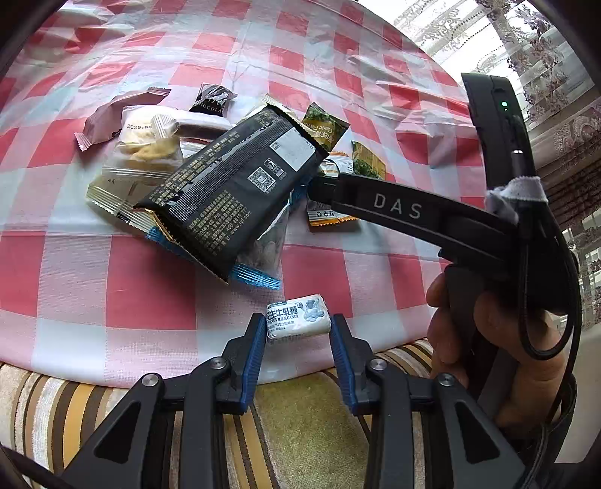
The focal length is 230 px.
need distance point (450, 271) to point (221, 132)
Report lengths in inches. Roughly 6.2 in.
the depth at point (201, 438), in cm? Roughly 4.4 cm.
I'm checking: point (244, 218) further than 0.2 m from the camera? Nope.
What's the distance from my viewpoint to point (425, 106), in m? Roughly 0.302 m.
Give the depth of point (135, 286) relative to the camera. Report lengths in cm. Roughly 10.9 cm.
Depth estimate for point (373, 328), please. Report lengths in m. Roughly 0.178 m.
